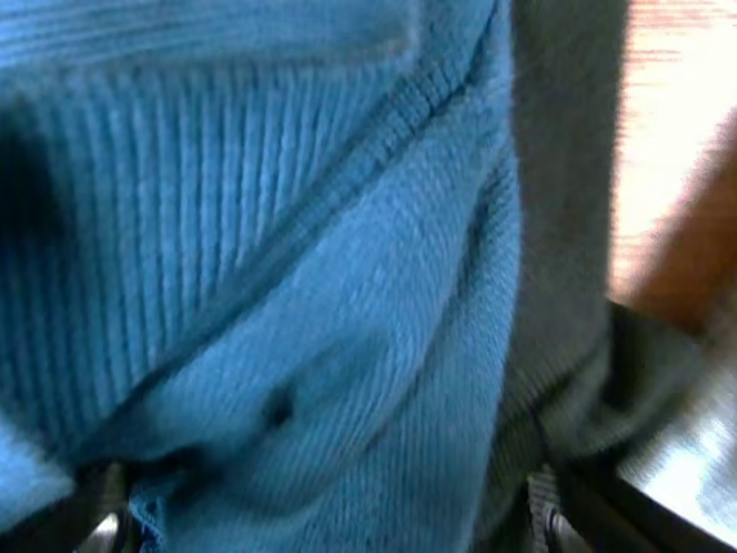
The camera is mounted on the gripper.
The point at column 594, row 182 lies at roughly 9.8 cm from the camera.
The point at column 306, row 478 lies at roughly 9.6 cm from the camera.
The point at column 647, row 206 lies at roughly 9.9 cm from the camera.
